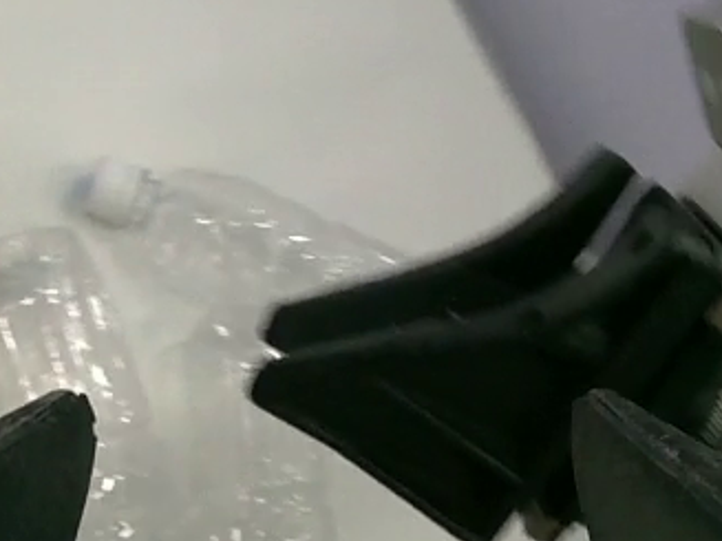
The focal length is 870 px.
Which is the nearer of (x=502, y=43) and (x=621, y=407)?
(x=621, y=407)

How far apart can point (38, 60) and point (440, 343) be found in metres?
0.32

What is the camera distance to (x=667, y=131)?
70.3cm

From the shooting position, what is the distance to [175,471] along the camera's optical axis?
41.0 centimetres

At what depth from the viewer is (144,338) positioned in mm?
431

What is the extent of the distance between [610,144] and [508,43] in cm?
12.6

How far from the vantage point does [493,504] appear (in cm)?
23.4

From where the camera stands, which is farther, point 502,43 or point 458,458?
point 502,43

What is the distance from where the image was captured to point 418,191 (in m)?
0.61

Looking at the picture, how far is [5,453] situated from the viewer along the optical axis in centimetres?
11.6

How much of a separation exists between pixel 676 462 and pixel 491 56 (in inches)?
26.51

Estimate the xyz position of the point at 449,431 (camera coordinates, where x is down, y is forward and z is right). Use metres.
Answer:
(0.044, 0.233, 0.024)

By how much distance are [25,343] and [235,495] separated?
0.12 m

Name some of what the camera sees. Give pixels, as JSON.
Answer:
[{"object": "clear crinkled plastic bottles", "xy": [208, 502]}]

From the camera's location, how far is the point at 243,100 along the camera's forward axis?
0.54m

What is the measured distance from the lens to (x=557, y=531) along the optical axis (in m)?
0.23

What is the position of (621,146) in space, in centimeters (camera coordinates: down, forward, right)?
(-10.3, 73.1, 22.0)

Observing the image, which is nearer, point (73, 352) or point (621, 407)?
point (621, 407)
